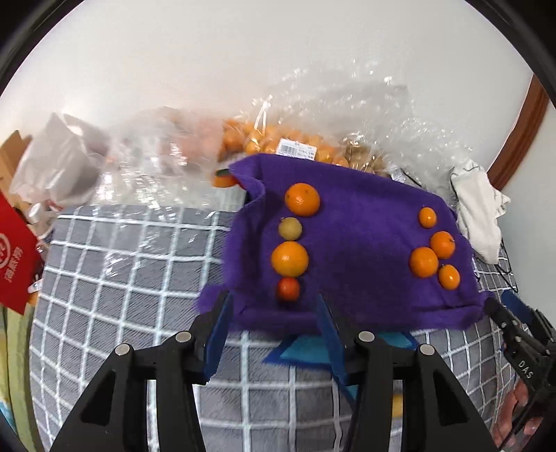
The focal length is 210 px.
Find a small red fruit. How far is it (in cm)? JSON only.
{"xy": [287, 289], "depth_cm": 18.4}
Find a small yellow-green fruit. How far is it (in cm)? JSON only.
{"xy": [290, 228], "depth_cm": 22.1}
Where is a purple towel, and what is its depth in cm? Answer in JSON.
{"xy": [361, 243], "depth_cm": 24.6}
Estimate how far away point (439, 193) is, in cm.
34.1
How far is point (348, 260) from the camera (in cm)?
23.0
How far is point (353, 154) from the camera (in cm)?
32.0
